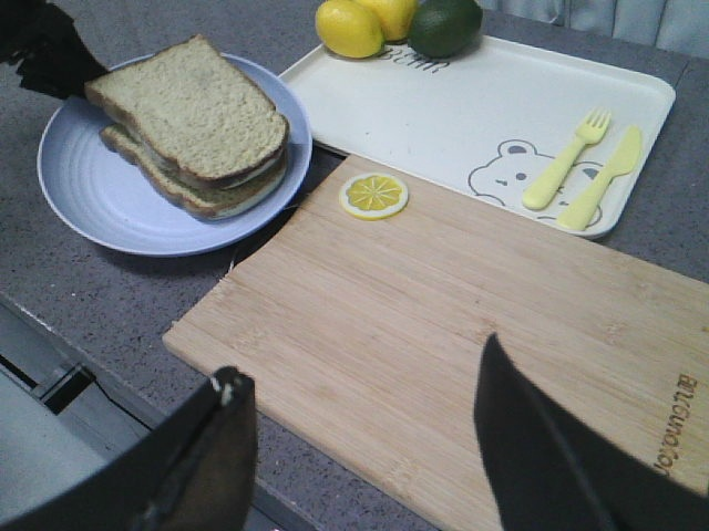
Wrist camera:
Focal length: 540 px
Operator: Which of the surface at (287,107) or the surface at (233,49) is the shorter distance from the camera? Answer in a sentence.
Robot: When the surface at (287,107) and the surface at (233,49) are compared by distance to the camera, the closer is the surface at (287,107).
Operator: How far away does the surface at (356,76) sit from the point where this was shot in m? Answer in a sentence.
Robot: The camera is separated from the surface at (356,76) by 0.620 m.
Operator: Checking: how far is the surface at (83,102) from my camera right now in m? Answer in a sentence.
Robot: The z-distance from the camera to the surface at (83,102) is 0.502 m.
Operator: Find the depth of the surface at (63,261). (in m) Answer in a sentence.
Robot: From where the picture was taken, the surface at (63,261) is about 0.451 m away.
Operator: At what distance from the camera does the surface at (163,198) appear in m? Answer in a sentence.
Robot: The camera sees the surface at (163,198) at a depth of 0.477 m.
Operator: From the camera, how far is the surface at (705,205) in m? Answer in a sentence.
Robot: The camera is separated from the surface at (705,205) by 0.462 m.
